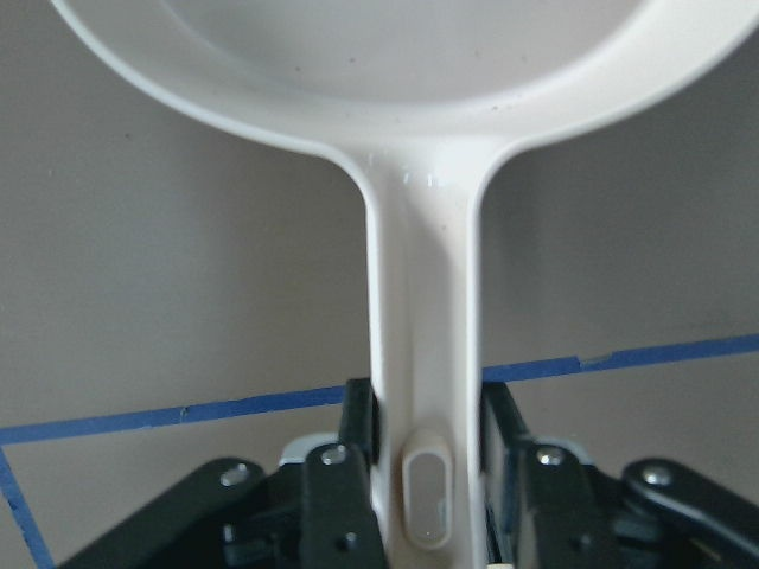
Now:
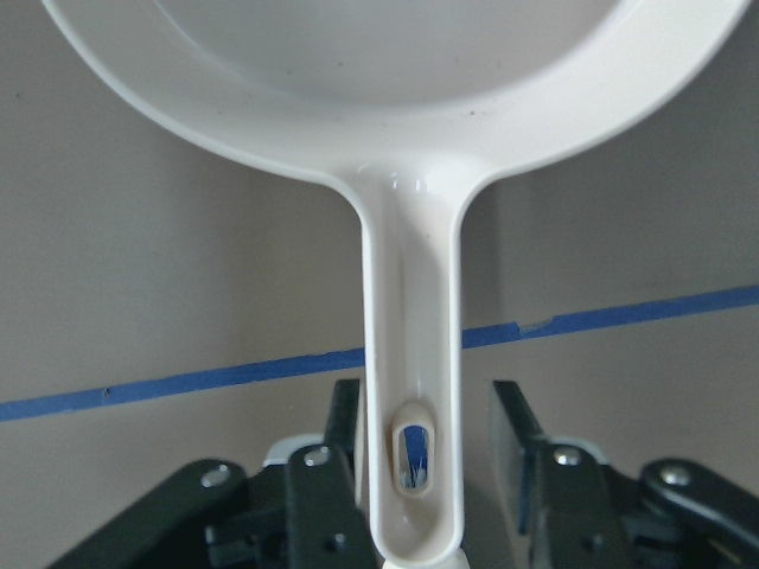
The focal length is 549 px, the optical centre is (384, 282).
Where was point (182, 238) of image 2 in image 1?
[267, 268]
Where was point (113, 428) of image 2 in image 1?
[186, 446]
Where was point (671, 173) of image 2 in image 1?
[738, 221]
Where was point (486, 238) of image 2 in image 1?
[558, 277]
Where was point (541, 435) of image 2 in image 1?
on the gripper
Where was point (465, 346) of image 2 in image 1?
[530, 378]
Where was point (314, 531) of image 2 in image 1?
on the gripper
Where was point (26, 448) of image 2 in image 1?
[101, 463]
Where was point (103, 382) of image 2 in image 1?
[181, 402]
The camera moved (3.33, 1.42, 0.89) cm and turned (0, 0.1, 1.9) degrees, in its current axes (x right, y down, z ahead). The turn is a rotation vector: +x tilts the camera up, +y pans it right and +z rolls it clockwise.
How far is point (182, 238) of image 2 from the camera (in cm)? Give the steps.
In image 1: (267, 268)
Lens distortion: small
Corrected for the turn = (267, 268) rotated by (0, -0.1, -1.9) degrees = (266, 272)
Parallax in x = 266 − 182 = 84 px
Pixels from centre = 266 − 384 = -118 px
Depth = (focal length × move right − pixels from centre × move ahead) / parallax = (549 × 3.33 − (-118) × 0.89) / 84 = (1828.17 − (-105.02)) / 84 = 1933.19 / 84 = 23.0 cm
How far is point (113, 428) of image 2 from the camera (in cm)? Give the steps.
In image 1: (186, 446)
Lens distortion: small
Corrected for the turn = (186, 446) rotated by (0, -0.1, -1.9) degrees = (190, 453)
Parallax in x = 190 − 113 = 77 px
Pixels from centre = 190 − 384 = -194 px
Depth = (focal length × move right − pixels from centre × move ahead) / parallax = (549 × 3.33 − (-194) × 0.89) / 77 = (1828.17 − (-172.66)) / 77 = 2000.83 / 77 = 26.0 cm
